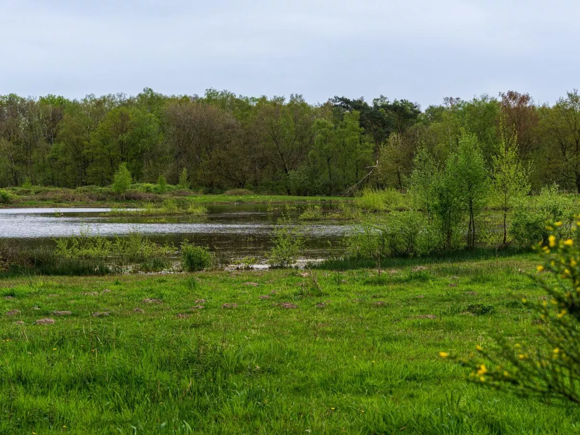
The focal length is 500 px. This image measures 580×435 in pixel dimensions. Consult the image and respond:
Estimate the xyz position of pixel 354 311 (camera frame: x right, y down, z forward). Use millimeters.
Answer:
(1459, 2133, 11268)

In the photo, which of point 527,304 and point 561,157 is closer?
point 527,304

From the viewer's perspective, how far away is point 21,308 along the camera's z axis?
12.1m

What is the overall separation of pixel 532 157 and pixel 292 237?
52.2m

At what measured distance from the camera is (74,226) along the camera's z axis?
42.4 m

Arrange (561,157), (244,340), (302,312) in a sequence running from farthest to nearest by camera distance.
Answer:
(561,157)
(302,312)
(244,340)

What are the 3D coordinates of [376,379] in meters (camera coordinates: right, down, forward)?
(1.09, 2.05, 6.31)

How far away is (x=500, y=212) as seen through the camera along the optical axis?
4683cm

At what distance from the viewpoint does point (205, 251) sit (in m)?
23.5

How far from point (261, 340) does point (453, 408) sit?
3596mm

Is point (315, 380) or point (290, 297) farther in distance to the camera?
point (290, 297)

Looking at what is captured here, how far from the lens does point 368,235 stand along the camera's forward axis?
2420cm

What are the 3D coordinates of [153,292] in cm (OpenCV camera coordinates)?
(-395, 218, 1460)

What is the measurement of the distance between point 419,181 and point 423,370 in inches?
773

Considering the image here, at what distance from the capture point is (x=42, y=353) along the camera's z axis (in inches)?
277

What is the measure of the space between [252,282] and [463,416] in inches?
485

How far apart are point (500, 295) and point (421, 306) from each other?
2523 mm

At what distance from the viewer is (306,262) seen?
24.1 m

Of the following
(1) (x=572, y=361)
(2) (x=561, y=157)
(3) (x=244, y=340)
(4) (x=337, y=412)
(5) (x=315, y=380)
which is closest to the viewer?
(1) (x=572, y=361)

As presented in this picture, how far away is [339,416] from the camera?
204 inches

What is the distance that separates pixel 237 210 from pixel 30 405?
61.1 meters

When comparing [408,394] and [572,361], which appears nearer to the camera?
[572,361]

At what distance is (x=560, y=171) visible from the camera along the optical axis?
68.5 metres
